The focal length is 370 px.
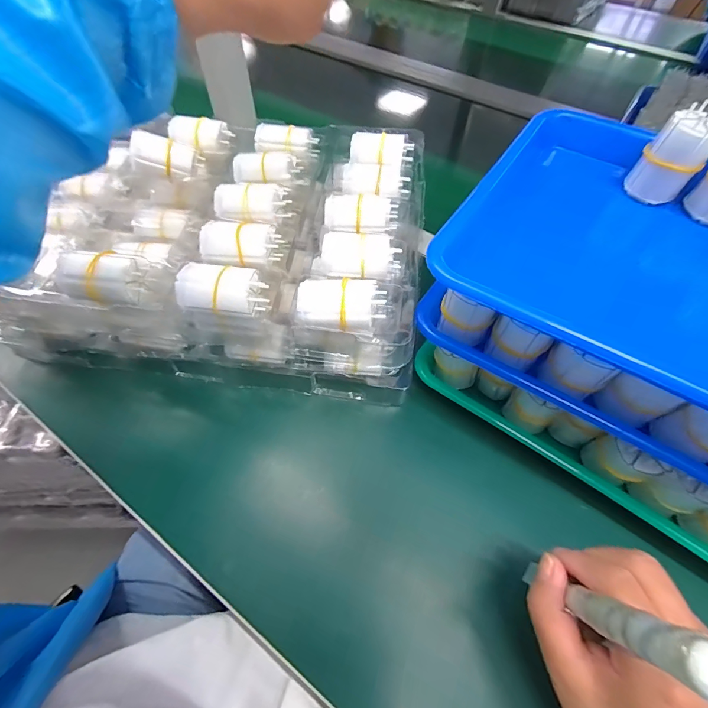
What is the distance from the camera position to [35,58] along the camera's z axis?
155mm

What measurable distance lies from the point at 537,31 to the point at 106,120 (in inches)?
51.17

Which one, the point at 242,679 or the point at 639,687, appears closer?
the point at 639,687

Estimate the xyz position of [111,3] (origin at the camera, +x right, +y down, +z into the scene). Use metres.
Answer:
(-0.106, -0.153, 0.164)

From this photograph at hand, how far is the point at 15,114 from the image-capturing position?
0.16m

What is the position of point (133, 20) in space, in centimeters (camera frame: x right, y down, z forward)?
(-9.9, -14.9, 16.7)

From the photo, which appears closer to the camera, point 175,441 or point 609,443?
point 609,443

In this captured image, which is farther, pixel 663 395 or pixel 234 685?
pixel 234 685

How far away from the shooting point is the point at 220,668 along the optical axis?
29.5cm

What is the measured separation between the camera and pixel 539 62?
108.4 cm

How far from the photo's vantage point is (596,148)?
32.7 cm

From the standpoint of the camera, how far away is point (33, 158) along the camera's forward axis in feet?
0.57

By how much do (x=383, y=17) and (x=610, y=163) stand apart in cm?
126.3

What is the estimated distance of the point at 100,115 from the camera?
0.574 ft

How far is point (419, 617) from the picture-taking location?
1.406 ft

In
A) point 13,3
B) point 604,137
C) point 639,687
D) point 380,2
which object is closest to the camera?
point 13,3

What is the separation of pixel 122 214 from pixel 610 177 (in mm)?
475

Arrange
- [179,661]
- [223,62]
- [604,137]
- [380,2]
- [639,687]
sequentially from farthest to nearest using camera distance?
[380,2] > [223,62] > [604,137] > [179,661] > [639,687]

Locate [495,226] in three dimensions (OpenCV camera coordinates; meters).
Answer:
(0.109, -0.098, 0.288)

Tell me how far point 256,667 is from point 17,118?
1.276 feet

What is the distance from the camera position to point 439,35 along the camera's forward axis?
1.17 meters

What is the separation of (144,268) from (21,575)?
3.683 feet

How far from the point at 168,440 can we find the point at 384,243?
15.33 inches
